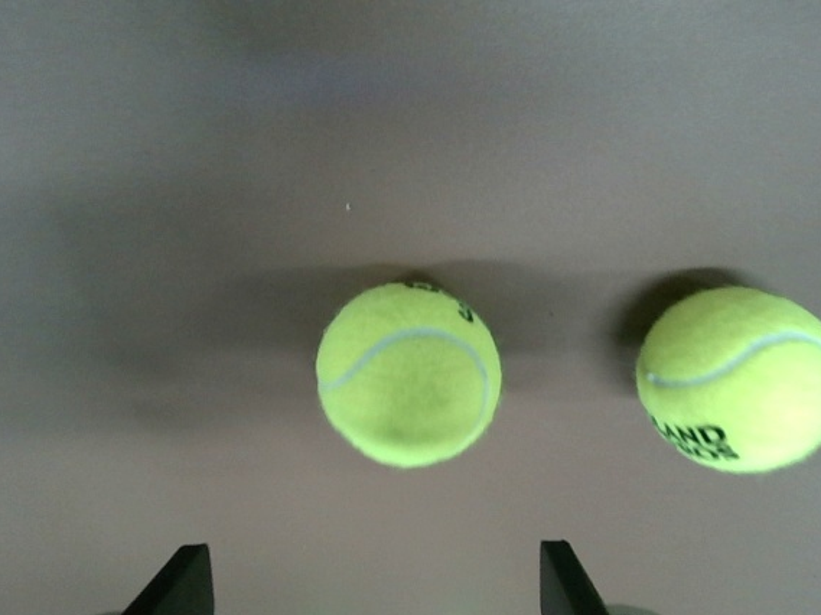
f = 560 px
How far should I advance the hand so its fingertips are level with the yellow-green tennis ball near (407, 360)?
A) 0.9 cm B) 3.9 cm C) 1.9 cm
C

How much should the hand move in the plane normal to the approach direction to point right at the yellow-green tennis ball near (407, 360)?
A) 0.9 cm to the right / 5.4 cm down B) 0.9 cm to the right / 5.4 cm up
B

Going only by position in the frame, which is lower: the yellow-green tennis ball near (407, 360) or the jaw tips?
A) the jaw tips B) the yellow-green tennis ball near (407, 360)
A

